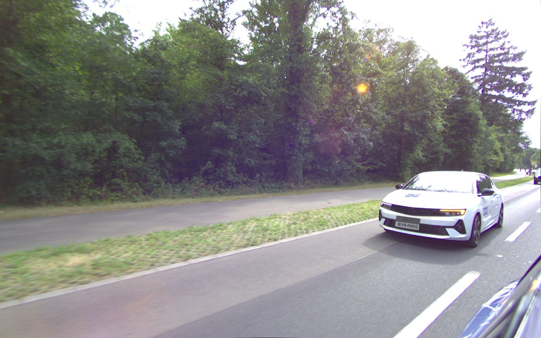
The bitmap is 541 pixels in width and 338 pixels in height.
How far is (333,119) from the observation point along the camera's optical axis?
23.0 meters

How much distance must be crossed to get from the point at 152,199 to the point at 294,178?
890 cm

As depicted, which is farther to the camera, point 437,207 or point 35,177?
point 35,177

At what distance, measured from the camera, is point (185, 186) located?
40.8 feet

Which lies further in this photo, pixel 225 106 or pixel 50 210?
pixel 225 106

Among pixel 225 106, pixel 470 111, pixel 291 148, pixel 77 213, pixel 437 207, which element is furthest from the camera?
pixel 470 111

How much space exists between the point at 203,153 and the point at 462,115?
1171 inches

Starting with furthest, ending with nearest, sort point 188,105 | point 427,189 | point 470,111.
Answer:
1. point 470,111
2. point 188,105
3. point 427,189

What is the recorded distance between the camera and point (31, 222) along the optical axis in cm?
644

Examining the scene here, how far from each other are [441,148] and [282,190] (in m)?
22.3

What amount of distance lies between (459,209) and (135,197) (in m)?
9.80

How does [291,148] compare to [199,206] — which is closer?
[199,206]

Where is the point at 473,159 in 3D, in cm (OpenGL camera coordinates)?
(2739, 75, -3708)

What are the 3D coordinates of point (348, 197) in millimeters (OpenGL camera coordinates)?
(3671, -1380, -12501)

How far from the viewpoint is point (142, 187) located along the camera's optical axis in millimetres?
11683

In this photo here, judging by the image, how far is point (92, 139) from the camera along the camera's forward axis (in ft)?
31.0

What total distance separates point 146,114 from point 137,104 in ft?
1.95

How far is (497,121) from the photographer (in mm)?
47832

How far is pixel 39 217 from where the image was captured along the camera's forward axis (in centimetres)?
690

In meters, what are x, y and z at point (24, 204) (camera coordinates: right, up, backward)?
(-7.40, -1.14, -8.54)

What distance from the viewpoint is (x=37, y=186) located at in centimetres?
824

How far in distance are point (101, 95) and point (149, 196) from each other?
170 inches

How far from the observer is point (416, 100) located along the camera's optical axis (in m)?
24.0
